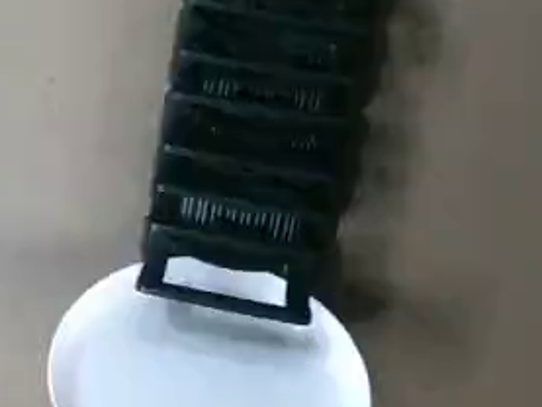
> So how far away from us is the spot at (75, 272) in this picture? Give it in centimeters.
around 51.8 cm
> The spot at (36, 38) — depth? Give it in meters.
around 0.486 m
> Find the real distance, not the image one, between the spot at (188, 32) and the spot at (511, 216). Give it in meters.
around 0.242 m
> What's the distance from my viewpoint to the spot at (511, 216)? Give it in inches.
around 20.3 in
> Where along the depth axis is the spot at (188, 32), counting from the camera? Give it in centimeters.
around 45.6 cm
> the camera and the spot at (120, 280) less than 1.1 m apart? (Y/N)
Y
